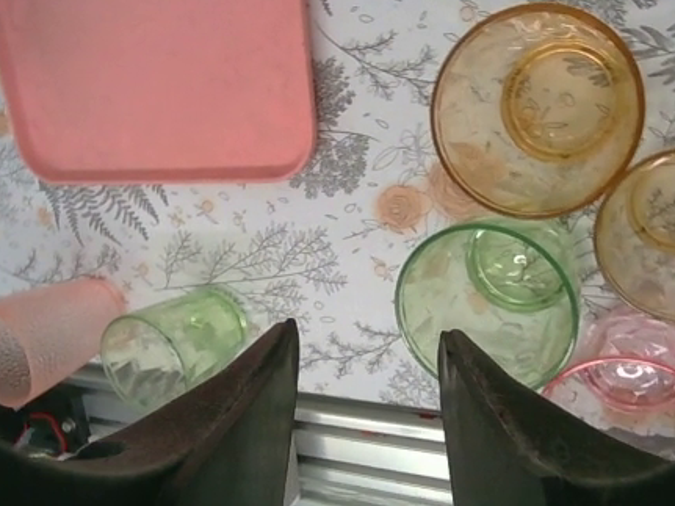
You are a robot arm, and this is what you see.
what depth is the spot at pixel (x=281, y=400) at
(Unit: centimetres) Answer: It's roughly 11 cm from the lens.
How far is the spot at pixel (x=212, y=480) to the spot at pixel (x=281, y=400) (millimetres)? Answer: Close to 46 mm.
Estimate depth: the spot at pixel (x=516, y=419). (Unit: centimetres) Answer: The spot at pixel (x=516, y=419) sits about 9 cm away.
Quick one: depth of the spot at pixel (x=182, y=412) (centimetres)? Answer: Roughly 9 cm from the viewpoint.
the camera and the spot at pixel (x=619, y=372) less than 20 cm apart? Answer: No
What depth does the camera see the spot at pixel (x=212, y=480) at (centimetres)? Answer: The depth is 7 cm.
